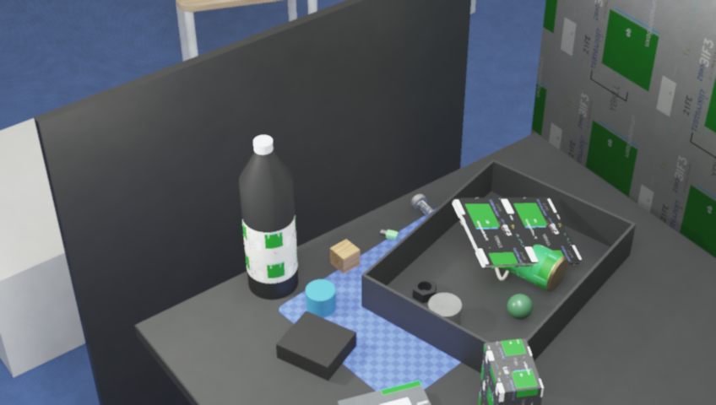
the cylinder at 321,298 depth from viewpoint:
1.94 m
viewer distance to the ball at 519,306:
1.93 m
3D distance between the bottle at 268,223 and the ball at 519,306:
0.44 m
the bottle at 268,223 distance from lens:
1.89 m
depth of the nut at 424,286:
2.00 m
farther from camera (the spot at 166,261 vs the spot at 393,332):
the spot at 166,261
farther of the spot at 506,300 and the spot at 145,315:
the spot at 145,315
